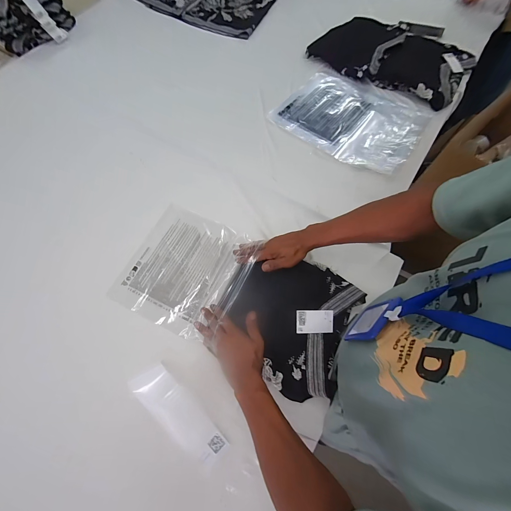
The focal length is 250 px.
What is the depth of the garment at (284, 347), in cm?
51.5
